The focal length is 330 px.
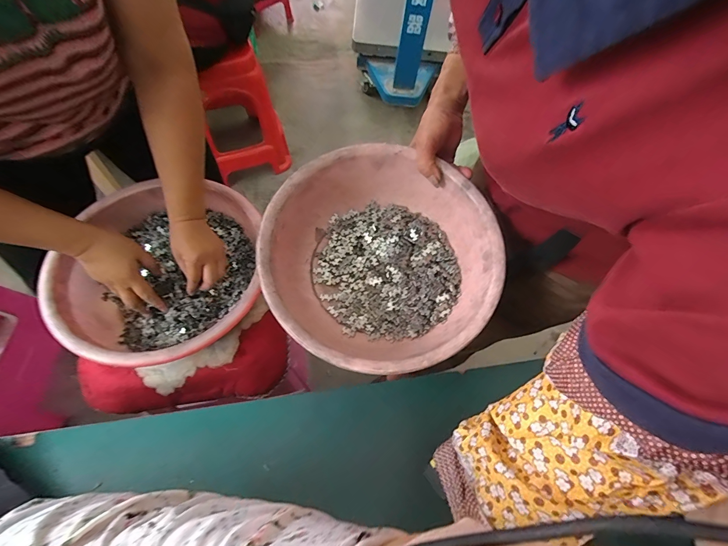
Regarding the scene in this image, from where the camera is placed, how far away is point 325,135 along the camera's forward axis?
1512 mm

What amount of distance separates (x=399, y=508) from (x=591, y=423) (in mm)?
255

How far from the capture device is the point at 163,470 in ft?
1.190

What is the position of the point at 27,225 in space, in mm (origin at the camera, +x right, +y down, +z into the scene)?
(-439, -63, 435)

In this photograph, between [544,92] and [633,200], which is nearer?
[633,200]

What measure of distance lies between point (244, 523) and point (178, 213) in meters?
0.471

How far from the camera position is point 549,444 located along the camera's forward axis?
23.2cm

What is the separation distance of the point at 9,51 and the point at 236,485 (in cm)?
48.2

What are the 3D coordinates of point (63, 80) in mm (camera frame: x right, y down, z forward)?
(-327, -209, 362)

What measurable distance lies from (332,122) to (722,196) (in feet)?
5.183

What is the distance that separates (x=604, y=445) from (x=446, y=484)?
0.154 metres

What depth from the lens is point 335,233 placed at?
509 millimetres

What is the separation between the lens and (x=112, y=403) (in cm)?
56.5

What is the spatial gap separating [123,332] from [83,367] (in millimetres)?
80

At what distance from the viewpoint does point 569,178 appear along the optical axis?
7.62 inches

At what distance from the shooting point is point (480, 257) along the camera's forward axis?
443mm

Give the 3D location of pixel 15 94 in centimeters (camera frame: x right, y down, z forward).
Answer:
(-35.5, -18.2, 33.9)

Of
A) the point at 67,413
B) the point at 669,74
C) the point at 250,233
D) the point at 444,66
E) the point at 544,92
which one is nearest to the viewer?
the point at 669,74

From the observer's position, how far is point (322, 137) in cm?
150.5

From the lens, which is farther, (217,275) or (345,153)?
(217,275)

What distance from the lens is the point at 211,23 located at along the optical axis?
946 millimetres

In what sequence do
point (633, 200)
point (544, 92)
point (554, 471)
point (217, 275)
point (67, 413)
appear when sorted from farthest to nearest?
point (67, 413) > point (217, 275) > point (554, 471) > point (544, 92) > point (633, 200)

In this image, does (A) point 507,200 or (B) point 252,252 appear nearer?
(A) point 507,200
